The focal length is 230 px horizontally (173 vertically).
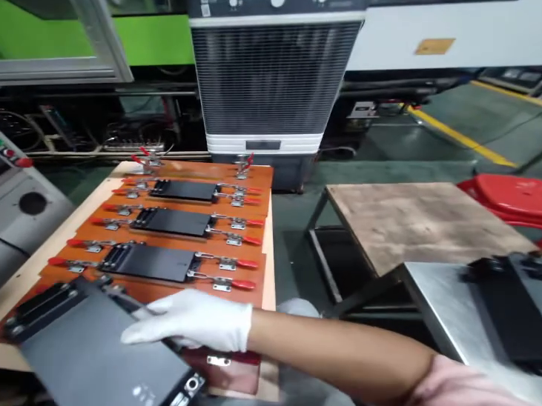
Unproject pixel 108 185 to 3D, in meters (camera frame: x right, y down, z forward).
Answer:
(-0.564, -0.078, 0.726)

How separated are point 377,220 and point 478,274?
355 millimetres

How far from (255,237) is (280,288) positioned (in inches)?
27.23

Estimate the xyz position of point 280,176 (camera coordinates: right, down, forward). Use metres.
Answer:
(0.050, -0.207, 1.400)

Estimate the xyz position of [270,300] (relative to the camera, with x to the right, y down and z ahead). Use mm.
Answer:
(-5, 266, 500)

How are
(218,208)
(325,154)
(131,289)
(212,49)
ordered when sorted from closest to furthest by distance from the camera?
(131,289), (218,208), (212,49), (325,154)

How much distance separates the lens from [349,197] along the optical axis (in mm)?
937

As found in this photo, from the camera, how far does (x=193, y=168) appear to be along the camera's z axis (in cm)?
82.9

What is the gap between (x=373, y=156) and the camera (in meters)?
2.062

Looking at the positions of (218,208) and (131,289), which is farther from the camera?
(218,208)

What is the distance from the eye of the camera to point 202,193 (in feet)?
2.230

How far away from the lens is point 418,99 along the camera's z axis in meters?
1.592

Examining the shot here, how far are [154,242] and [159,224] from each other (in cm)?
5.8

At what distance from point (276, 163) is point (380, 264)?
797mm

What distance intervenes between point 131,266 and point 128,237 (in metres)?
0.125

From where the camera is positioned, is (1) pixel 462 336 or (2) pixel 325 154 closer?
(1) pixel 462 336

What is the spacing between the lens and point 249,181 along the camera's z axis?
791 millimetres

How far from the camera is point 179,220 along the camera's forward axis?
0.582m

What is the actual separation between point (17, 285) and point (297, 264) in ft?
3.511

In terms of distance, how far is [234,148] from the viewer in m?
1.193

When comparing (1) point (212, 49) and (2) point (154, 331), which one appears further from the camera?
(1) point (212, 49)

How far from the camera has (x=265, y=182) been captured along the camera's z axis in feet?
2.605

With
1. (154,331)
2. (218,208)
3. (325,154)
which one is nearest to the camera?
(154,331)
